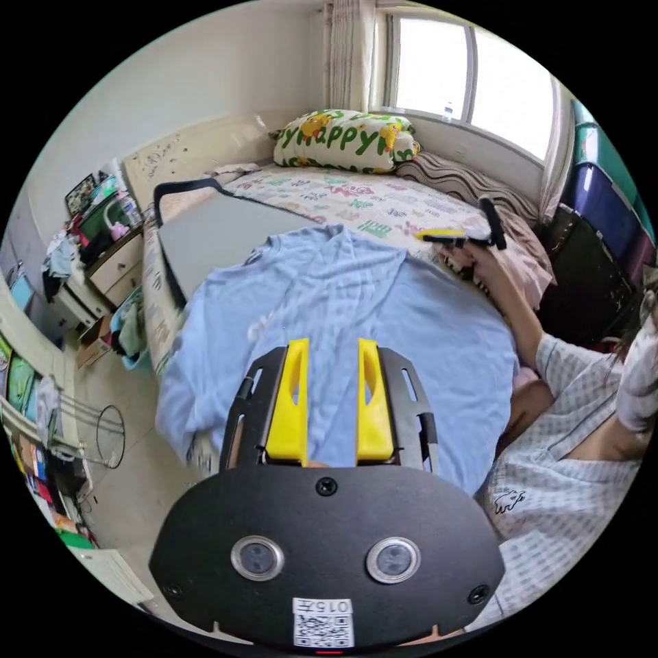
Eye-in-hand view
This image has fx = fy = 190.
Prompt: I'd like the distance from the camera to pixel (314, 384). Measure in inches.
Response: About 12.5 inches

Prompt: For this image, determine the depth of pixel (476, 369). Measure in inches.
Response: About 12.8 inches

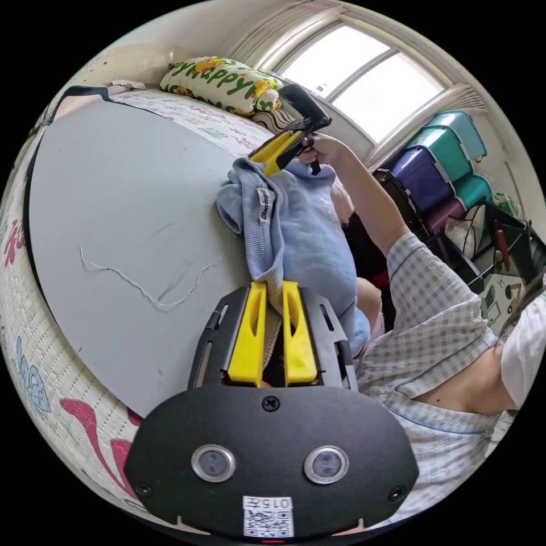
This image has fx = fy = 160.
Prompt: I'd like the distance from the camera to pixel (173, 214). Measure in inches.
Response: About 6.9 inches

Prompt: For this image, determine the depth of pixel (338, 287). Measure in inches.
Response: About 7.7 inches

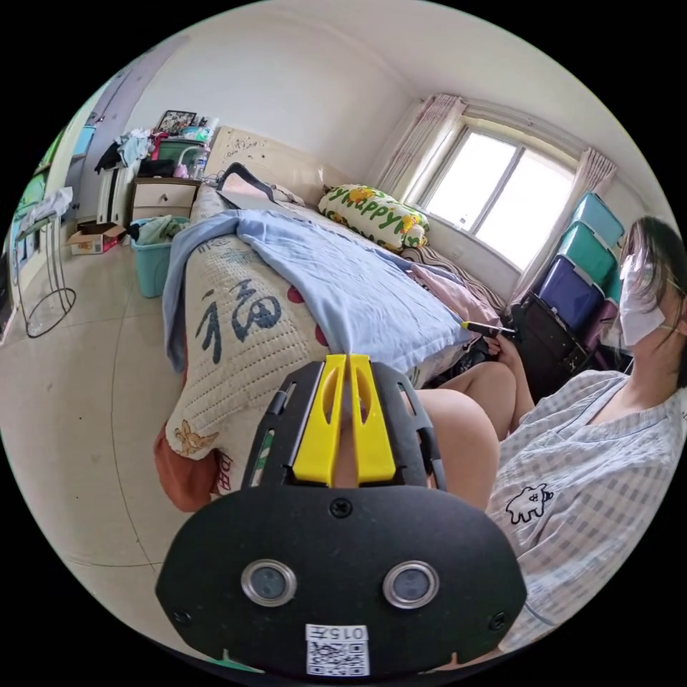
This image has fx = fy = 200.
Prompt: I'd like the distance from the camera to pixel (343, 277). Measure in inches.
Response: About 15.1 inches

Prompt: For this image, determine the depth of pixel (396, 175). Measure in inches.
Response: About 79.8 inches

